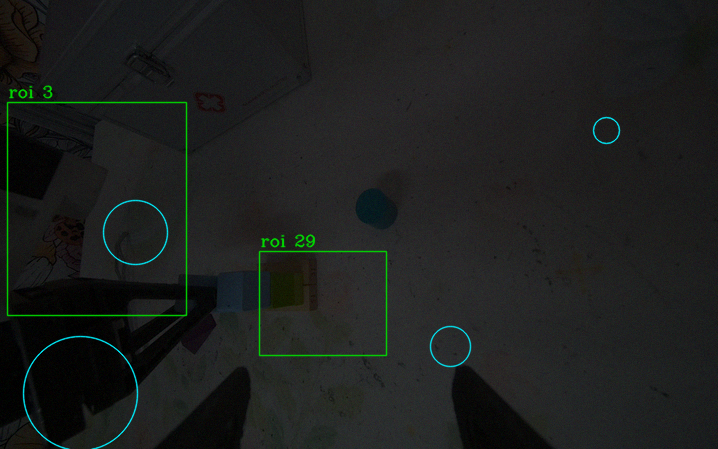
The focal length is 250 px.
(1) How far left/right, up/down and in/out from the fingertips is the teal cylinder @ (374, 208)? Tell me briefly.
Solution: Head 0.022 metres to the right, 0.011 metres up and 0.142 metres forward.
